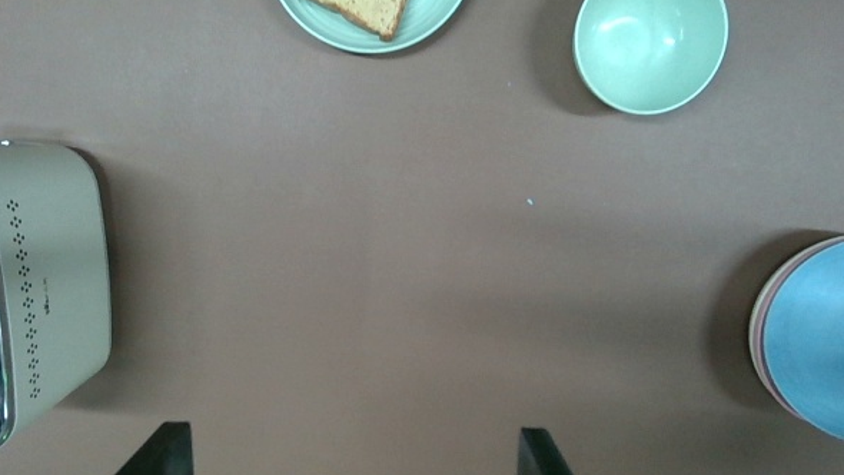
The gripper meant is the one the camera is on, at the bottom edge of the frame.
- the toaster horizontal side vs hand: Left
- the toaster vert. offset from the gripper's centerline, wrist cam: 2.0 centimeters up
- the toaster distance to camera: 43.9 centimeters
